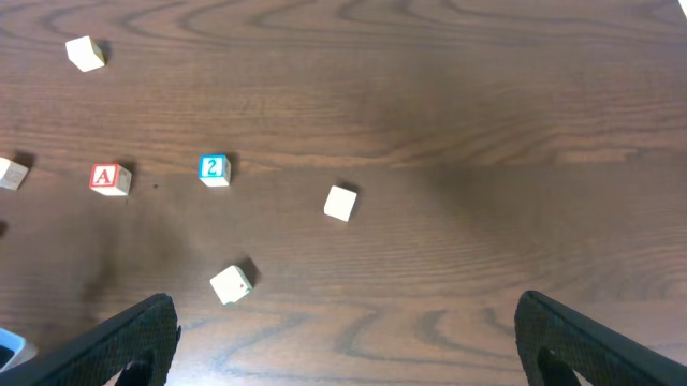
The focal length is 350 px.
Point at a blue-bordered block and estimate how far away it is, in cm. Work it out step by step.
Position in the image: (213, 166)
Edges: (214, 154), (214, 186)
Size in pixels = 186 − 154 = 32 px
Real size ≈ 3.8 cm
Depth = focal length × real size / size in pixels = 350 × 3.8 / 32 = 41.6 cm
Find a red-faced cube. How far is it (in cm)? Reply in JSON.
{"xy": [111, 177], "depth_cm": 41.0}
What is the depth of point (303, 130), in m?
0.471
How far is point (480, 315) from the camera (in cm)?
40.3
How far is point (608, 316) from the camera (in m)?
0.407
